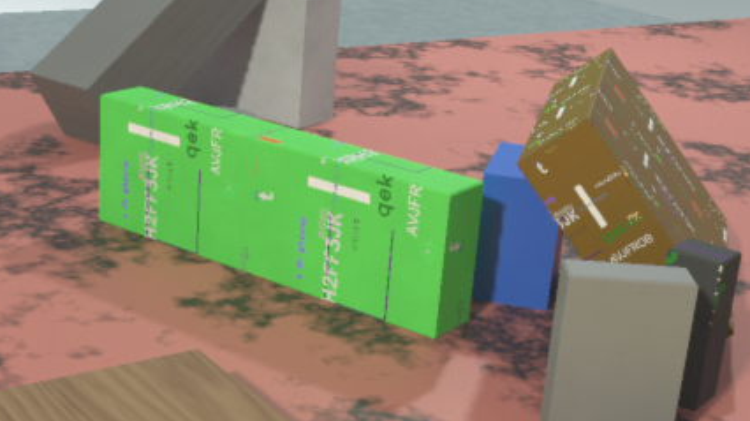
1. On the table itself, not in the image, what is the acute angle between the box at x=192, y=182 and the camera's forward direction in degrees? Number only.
56
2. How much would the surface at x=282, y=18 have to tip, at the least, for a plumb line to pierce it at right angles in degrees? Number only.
90
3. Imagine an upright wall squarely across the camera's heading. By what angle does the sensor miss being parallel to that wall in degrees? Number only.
19
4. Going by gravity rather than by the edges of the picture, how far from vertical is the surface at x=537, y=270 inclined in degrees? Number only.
0
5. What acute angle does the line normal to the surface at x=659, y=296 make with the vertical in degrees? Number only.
90
